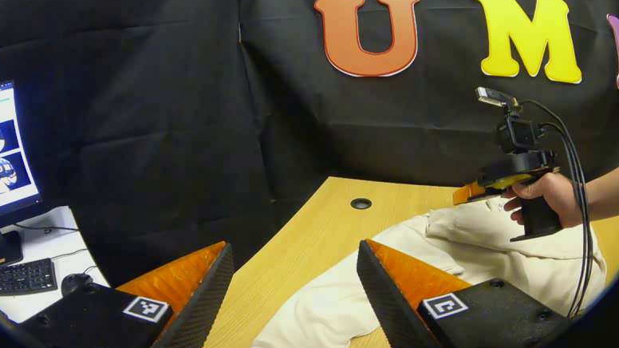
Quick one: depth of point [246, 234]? 869 millimetres
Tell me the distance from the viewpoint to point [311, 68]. 677 millimetres
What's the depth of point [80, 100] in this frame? 420 millimetres
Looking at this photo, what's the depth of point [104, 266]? 570 millimetres
